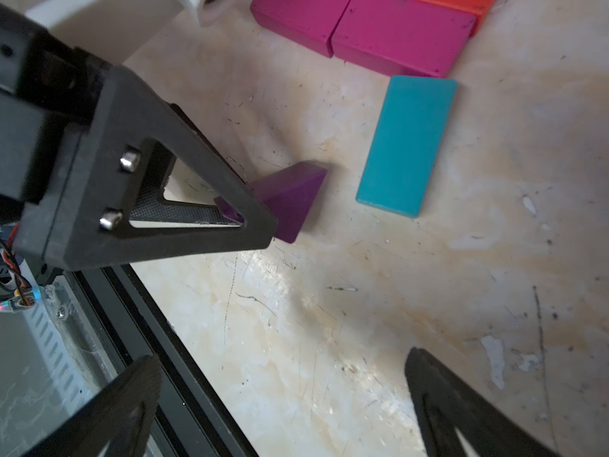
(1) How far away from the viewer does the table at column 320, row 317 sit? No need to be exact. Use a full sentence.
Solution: The camera sees the table at column 320, row 317 at a depth of 0.15 m.
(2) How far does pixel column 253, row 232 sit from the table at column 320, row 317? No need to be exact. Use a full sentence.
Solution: A string stretched from the table at column 320, row 317 to pixel column 253, row 232 would measure 0.07 m.
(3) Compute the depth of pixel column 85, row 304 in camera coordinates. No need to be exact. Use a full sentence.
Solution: The camera is separated from pixel column 85, row 304 by 0.21 m.
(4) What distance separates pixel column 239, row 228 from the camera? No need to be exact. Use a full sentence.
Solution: From the viewpoint of this photo, pixel column 239, row 228 is 0.11 m away.
